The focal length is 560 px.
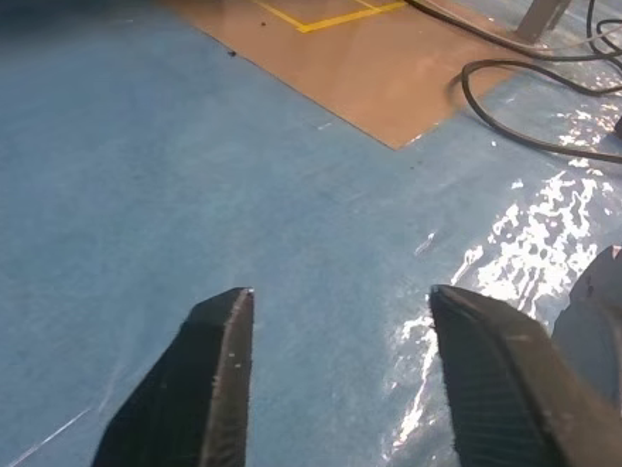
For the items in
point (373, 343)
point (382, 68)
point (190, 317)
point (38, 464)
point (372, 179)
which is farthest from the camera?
point (382, 68)

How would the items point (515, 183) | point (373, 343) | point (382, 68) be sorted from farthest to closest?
1. point (382, 68)
2. point (515, 183)
3. point (373, 343)

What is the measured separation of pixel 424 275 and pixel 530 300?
63mm

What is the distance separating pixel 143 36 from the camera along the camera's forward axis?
1.342 ft

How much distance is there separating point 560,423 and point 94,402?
16.1 cm

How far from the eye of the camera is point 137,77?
14.23 inches

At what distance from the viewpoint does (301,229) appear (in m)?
0.292

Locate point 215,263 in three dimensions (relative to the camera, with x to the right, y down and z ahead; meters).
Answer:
(-0.043, 0.014, 0.253)

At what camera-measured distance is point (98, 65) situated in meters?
0.358

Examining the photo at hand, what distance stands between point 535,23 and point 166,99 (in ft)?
1.842

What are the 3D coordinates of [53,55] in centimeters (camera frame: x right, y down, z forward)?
(-16.5, -11.4, 35.2)

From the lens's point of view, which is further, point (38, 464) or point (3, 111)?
point (3, 111)

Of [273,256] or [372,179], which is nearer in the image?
[273,256]

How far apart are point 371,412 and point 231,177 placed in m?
0.152

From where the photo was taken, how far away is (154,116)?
13.04 inches

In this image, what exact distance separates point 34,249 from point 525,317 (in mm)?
205

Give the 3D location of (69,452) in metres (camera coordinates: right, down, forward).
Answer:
(-0.076, 0.069, 0.168)

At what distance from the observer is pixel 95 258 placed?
23.3 cm

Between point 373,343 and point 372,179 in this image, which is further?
point 372,179

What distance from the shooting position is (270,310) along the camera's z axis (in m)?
0.242

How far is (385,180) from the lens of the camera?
0.357m

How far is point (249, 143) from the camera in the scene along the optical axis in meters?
0.341

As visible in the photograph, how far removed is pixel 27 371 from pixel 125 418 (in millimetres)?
140
